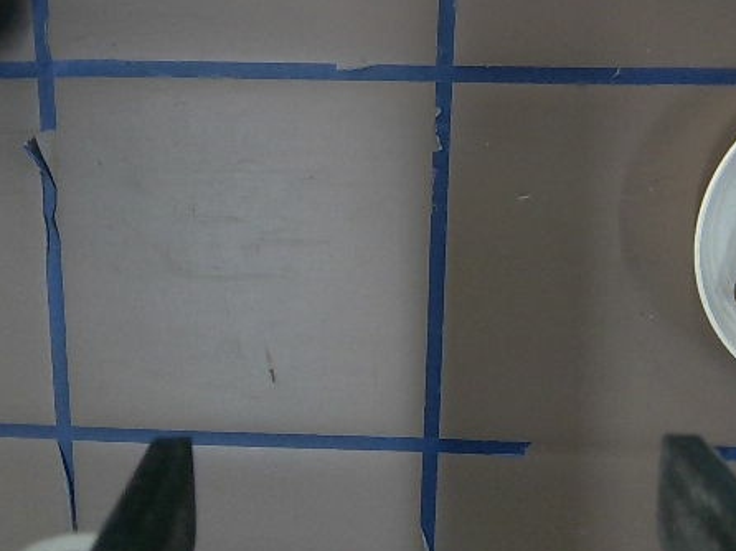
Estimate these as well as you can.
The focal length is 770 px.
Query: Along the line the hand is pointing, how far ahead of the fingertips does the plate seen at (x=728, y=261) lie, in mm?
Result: About 299 millimetres.
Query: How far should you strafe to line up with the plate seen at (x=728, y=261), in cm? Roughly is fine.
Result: From here, 21 centimetres to the right.
